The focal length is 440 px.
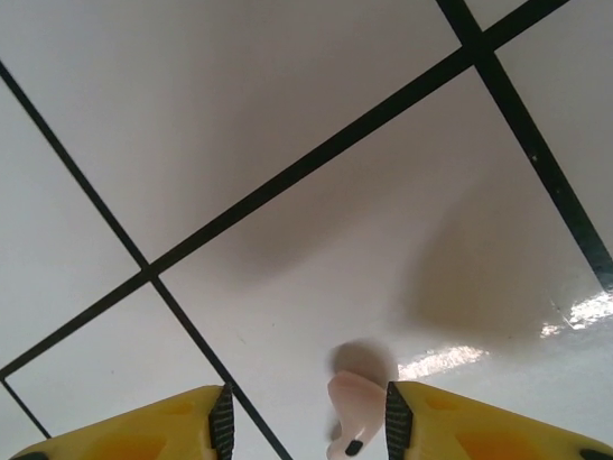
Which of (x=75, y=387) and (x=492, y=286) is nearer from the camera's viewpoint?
(x=492, y=286)

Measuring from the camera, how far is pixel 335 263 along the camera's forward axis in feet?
0.35

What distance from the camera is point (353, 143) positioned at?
0.314 ft

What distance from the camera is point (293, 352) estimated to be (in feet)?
0.39

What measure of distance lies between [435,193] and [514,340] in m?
0.04

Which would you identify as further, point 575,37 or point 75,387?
point 75,387

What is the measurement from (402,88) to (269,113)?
0.03 m

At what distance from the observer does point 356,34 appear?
8.8cm

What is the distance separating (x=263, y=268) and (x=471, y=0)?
7.3 centimetres

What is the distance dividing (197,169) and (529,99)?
0.07 meters

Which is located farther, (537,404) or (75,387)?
(75,387)

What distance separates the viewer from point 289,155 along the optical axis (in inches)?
3.99

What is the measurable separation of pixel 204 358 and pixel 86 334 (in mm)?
45

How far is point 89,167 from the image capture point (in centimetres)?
12.1

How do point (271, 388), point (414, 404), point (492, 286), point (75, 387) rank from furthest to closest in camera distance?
point (75, 387) → point (271, 388) → point (492, 286) → point (414, 404)

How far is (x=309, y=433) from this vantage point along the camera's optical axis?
0.419ft

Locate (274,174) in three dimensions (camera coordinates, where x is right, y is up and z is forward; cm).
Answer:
(-0.8, 1.3, 10.4)

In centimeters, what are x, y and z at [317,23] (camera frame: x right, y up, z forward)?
(0.2, 4.2, 9.0)

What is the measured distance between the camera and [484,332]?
10.0cm

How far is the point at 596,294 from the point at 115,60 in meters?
0.12

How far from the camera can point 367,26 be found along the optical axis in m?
0.09

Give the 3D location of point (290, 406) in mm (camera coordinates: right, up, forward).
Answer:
(-5, -51, 127)

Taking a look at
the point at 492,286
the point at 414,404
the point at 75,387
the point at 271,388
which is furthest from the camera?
the point at 75,387
